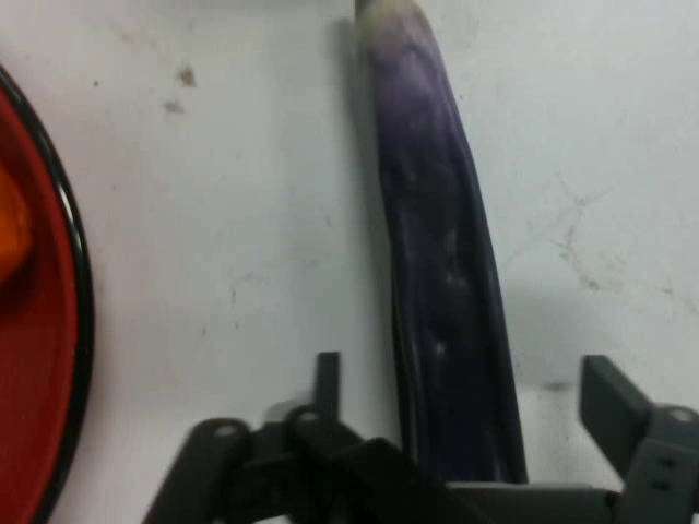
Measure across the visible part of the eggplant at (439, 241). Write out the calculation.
True span ≈ 3.1 cm
Edges: (391, 248), (488, 235)
Span in the image = √((488 − 391)² + (248 − 235)²) = 98 px
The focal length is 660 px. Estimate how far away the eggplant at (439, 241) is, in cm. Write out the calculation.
Depth = focal length × true span ÷ span in the image = 660 × 3.1 ÷ 98 = 20.9 cm
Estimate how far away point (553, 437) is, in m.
0.222
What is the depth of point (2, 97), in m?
0.205
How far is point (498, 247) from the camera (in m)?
0.226
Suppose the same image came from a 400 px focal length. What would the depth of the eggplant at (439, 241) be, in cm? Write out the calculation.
Depth = focal length × true span ÷ span in the image = 400 × 3.1 ÷ 98 = 12.7 cm
